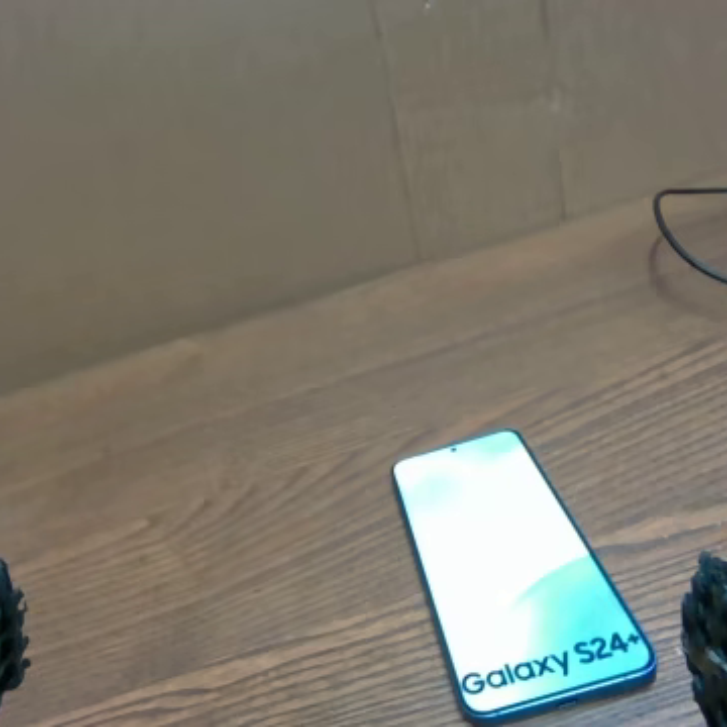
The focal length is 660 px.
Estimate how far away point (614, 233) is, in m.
0.58
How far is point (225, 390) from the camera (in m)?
0.51
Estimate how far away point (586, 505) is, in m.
0.32
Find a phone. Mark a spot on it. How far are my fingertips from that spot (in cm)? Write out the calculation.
Where the fingertips would meet: at (328, 597), depth: about 9.5 cm
Phone: at (546, 645), depth: about 25.5 cm
Ahead = object depth - fingertip depth = 25.5 - 9.5 = 16.0 cm
Right of the fingertips: about 8.3 cm
Down from the fingertips: about 7.6 cm
Straight-line distance = sqrt(ahead^2 + right^2 + down^2) = sqrt(16.0^2 + 8.3^2 + 7.6^2) = 19.6 cm
